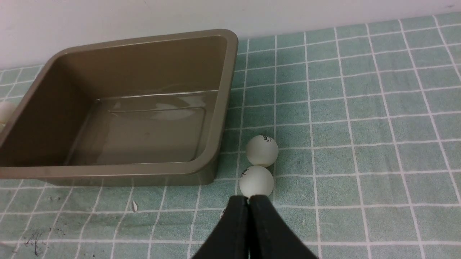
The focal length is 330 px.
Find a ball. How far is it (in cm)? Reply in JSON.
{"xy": [256, 181], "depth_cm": 36.8}
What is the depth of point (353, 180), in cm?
37.8
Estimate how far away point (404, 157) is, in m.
0.380
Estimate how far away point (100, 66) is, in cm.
51.2
